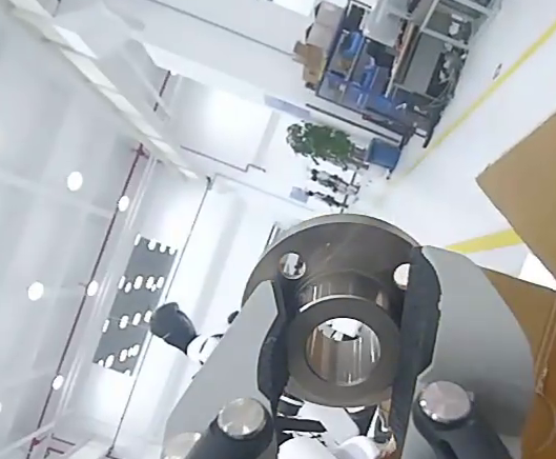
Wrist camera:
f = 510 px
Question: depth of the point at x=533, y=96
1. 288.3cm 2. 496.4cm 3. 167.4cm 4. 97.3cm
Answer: 1

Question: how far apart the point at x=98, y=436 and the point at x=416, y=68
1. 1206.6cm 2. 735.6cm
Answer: 2

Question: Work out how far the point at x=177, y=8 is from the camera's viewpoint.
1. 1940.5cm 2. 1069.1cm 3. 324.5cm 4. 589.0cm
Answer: 4

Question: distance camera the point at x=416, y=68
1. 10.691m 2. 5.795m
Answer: 2

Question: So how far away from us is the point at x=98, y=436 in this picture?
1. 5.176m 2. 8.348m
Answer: 2

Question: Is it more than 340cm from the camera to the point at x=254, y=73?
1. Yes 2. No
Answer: 1

